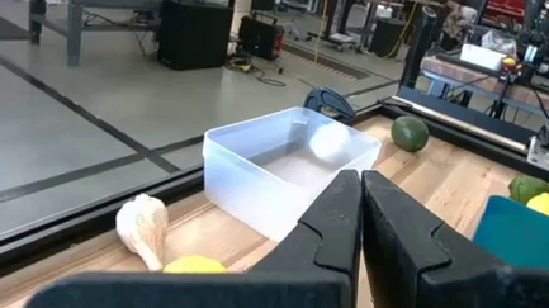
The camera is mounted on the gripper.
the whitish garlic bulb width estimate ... 0.036 metres
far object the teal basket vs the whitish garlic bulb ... the teal basket
